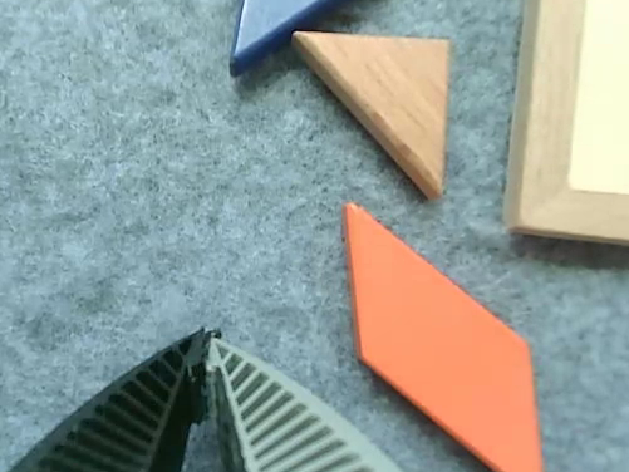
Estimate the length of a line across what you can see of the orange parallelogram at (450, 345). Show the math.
Real size ~ 2.5 cm
Edges: (407, 398), (483, 306)
Apparent size = sqrt((483 - 407)**2 + (398 - 306)**2) = 119 px
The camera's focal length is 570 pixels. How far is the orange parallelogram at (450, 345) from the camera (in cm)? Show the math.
Distance = focal length * real size / apparent size = 570 * 2.5 / 119 = 12.0 cm
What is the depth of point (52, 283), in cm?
13.4
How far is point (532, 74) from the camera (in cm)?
12.3
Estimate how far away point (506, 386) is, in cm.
11.9
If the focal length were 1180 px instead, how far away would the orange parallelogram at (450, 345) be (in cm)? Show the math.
Distance = focal length * real size / apparent size = 1180 * 2.5 / 119 = 24.8 cm
